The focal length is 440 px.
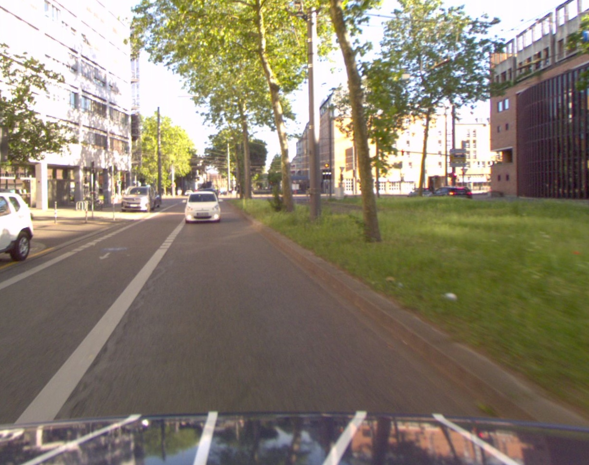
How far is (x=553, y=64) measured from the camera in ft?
170

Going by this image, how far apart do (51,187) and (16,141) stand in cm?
1800

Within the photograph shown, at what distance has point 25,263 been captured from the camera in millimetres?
9461

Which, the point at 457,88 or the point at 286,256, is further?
the point at 457,88

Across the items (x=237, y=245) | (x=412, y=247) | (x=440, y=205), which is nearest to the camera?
(x=412, y=247)

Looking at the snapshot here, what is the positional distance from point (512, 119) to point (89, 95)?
5159cm

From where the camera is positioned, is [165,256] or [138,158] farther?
[138,158]

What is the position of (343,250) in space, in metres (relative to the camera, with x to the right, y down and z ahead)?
(0.91, 0.35, 9.72)

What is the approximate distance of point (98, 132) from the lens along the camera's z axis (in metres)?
39.7

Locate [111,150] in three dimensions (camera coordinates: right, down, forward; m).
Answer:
(-19.44, -8.53, 42.89)

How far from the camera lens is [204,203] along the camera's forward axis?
2022cm

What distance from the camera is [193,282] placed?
25.3 ft

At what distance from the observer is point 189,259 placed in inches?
404

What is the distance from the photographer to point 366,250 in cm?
937

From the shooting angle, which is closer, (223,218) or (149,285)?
(149,285)

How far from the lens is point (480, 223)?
1740cm

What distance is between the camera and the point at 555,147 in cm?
4590

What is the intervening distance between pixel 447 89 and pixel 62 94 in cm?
2940

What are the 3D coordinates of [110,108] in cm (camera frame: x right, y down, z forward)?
(-1941, -1289, 4218)

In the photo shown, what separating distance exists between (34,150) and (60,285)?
55.4 ft

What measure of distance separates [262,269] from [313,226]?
539cm

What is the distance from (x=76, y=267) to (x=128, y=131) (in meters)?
42.3

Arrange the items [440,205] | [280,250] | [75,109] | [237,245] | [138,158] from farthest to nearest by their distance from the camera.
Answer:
[138,158]
[75,109]
[440,205]
[237,245]
[280,250]
